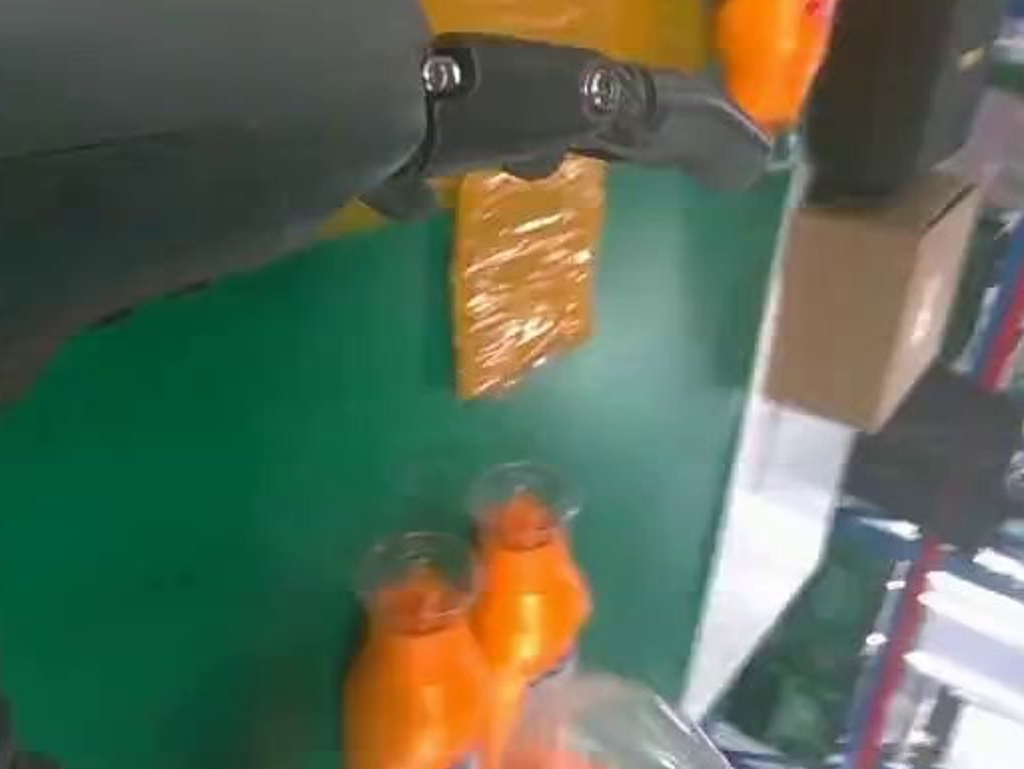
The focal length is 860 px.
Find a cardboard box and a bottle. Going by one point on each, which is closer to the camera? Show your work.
Cardboard box: at (871, 268), depth ≈ 76.5 cm
Bottle: at (418, 678), depth ≈ 40.3 cm
Depths: 40.3 < 76.5
Closer: bottle
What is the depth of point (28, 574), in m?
0.28
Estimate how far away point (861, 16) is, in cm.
70.3
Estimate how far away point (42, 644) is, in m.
0.29
